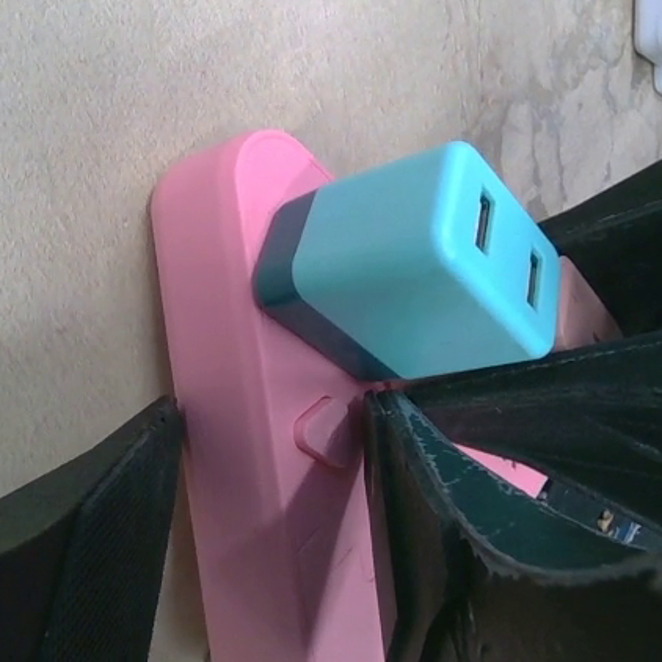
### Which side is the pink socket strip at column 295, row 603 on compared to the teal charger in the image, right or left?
Left

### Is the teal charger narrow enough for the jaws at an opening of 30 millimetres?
No

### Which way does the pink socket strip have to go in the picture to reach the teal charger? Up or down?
Up

